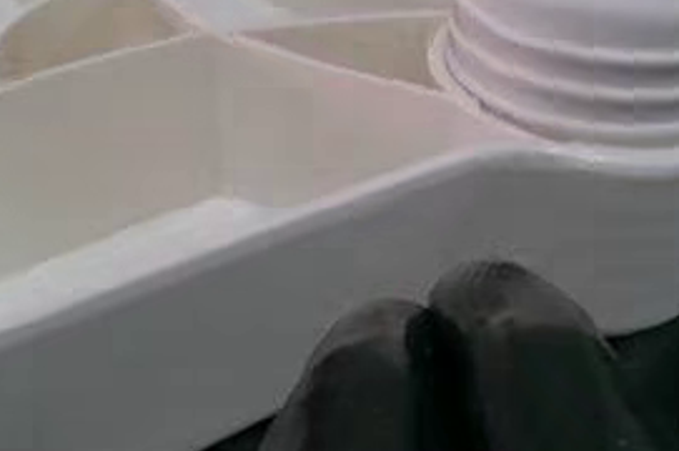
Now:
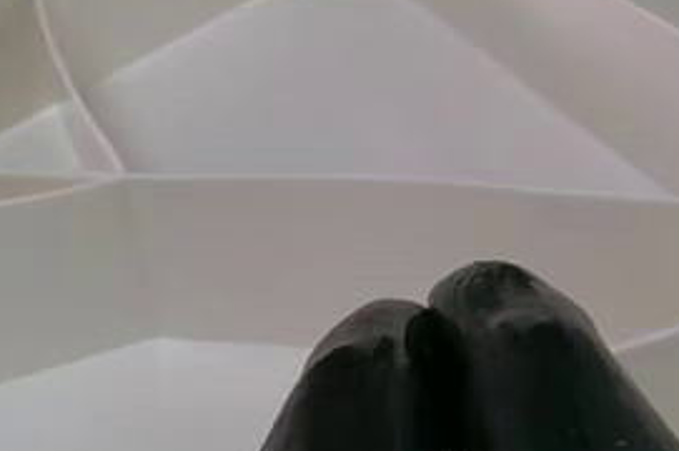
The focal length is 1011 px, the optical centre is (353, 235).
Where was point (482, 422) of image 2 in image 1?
on the gripper
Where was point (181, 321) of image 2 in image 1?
out of view
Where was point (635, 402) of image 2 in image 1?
on the gripper
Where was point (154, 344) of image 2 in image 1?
out of view
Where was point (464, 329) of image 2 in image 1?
on the gripper
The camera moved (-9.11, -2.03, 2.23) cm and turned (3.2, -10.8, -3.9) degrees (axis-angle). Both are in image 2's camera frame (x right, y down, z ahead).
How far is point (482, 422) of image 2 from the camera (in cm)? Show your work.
In image 1: it moves with the camera, so can't triangulate
Depth ≈ 7.2 cm
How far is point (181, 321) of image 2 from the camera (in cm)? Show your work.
In image 1: out of view, so can't triangulate
Depth ≈ 15.9 cm
